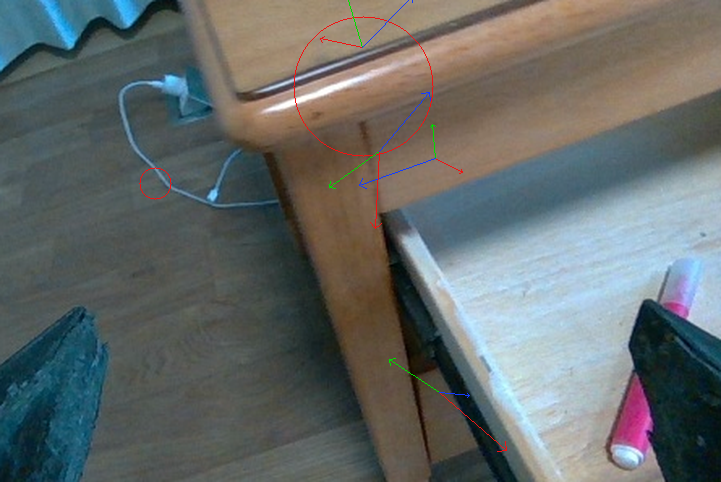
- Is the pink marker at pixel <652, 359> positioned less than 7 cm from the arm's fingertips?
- Yep
